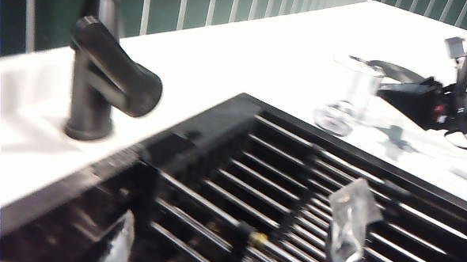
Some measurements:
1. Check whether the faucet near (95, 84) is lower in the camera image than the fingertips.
No.
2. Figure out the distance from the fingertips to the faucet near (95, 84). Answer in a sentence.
Right now, the faucet near (95, 84) is 26.3 cm from the gripper tips.
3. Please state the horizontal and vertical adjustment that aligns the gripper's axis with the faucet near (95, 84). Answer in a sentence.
Aligning the claw with the faucet near (95, 84) in the gripper's own frame takes 13.7 cm left and 6.8 cm down.
